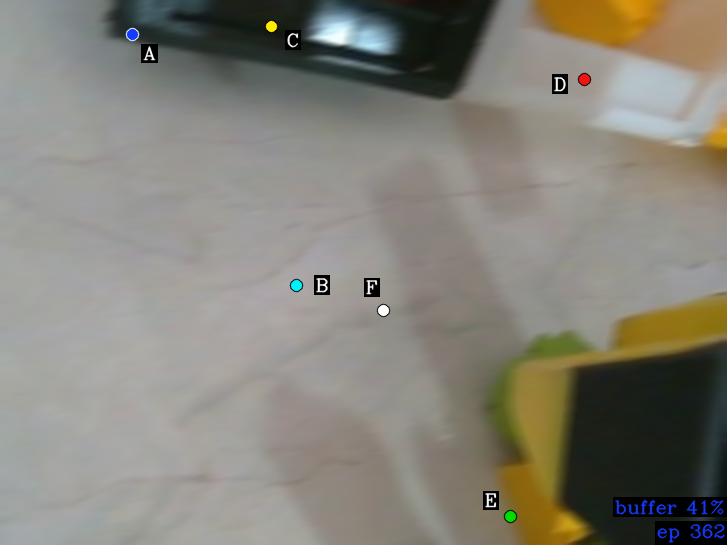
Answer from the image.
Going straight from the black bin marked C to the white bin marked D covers 12.2 centimetres.
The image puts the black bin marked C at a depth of 23.9 centimetres.
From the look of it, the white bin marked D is 29.2 centimetres from the camera.
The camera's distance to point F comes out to 27.0 centimetres.
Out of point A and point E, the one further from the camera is point E.
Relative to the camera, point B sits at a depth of 25.7 centimetres.
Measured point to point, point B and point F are 3.3 centimetres apart.
